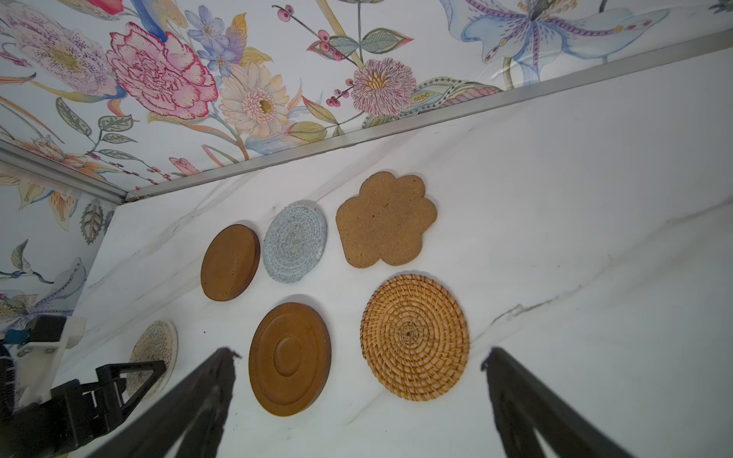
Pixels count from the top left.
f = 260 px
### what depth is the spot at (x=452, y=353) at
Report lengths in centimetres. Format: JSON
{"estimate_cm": 23.3}

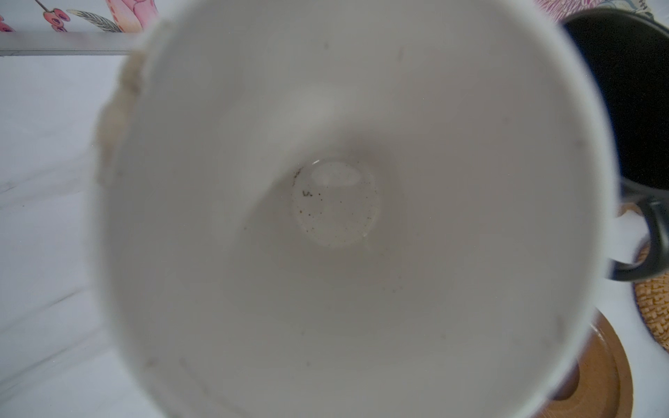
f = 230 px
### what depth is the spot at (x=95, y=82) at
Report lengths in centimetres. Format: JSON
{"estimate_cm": 21.1}

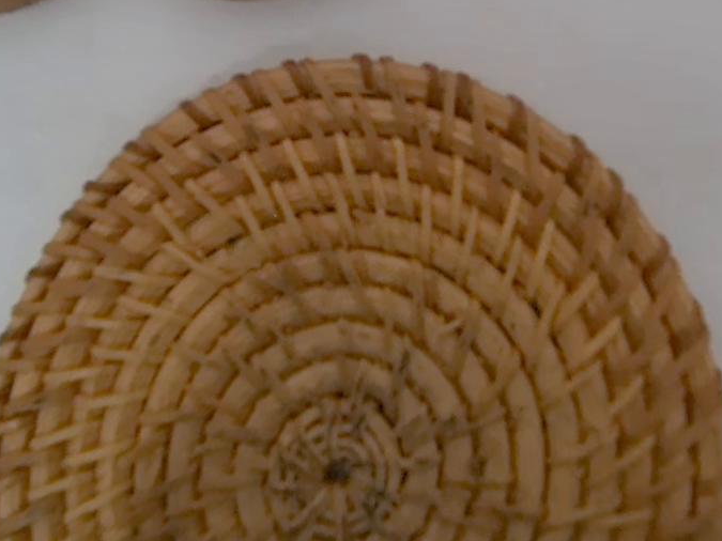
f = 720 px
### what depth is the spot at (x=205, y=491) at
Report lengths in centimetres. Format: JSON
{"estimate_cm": 10.4}

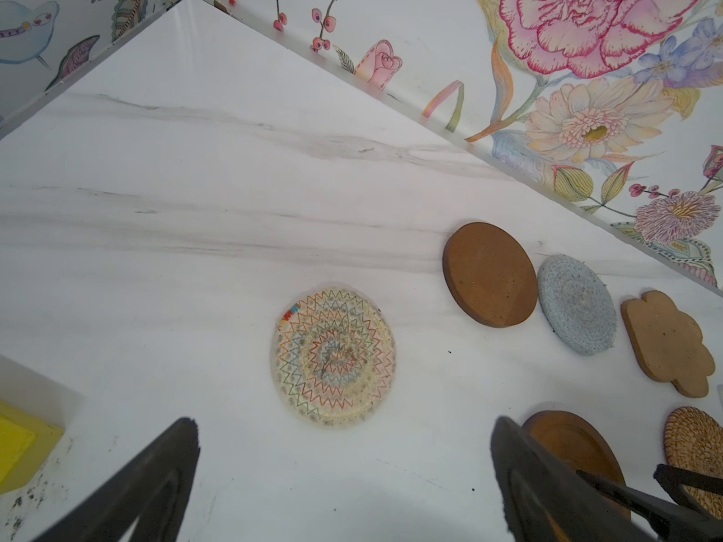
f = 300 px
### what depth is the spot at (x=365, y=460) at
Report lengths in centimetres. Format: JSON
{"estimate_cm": 23.3}

